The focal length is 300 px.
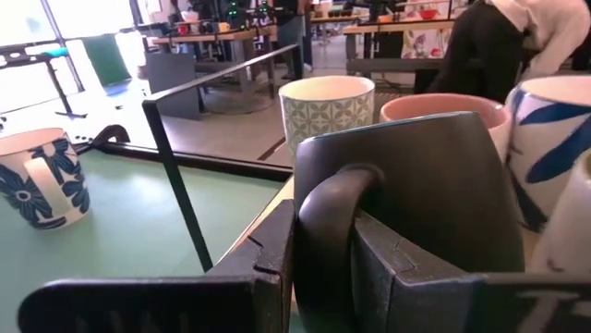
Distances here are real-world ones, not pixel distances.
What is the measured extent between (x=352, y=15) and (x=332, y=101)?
10.655 feet

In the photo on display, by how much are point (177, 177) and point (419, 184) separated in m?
0.143

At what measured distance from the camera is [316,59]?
13.112 feet

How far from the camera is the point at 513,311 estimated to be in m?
0.036

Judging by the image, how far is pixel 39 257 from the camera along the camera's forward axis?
0.333 meters

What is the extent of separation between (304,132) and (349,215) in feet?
0.552

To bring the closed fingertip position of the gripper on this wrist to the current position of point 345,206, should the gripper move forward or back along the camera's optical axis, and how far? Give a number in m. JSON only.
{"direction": "back", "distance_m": 0.022}

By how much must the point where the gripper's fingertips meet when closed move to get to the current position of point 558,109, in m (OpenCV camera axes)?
(0.153, -0.054, 0.075)

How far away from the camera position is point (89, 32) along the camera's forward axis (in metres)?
3.630

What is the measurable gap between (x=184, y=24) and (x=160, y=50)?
60.8 centimetres

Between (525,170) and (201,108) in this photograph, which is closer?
(525,170)

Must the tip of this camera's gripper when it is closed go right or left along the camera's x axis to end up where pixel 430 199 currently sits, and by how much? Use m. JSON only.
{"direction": "right", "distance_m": 0.033}

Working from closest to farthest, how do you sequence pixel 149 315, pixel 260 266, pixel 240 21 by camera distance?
pixel 149 315 → pixel 260 266 → pixel 240 21

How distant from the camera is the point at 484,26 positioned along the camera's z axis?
4.990 ft

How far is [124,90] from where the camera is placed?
3949 mm

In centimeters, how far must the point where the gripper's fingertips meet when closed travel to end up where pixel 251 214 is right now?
27.8

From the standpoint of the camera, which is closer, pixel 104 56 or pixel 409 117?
pixel 409 117

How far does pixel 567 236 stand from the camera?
0.154m

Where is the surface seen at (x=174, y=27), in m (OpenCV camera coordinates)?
(-1.186, -1.362, 2.886)

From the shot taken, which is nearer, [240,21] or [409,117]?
[409,117]

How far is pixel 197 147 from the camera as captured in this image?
8.723 ft

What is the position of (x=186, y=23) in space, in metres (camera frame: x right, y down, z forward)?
(-1.029, -1.357, 2.804)

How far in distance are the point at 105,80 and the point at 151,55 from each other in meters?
1.065

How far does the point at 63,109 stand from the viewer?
3485 mm

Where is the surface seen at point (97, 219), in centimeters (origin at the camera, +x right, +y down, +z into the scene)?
(-26.2, 6.9, 39.1)

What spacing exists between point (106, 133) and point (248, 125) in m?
2.503

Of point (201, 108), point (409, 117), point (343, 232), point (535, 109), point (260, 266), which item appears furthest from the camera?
point (201, 108)
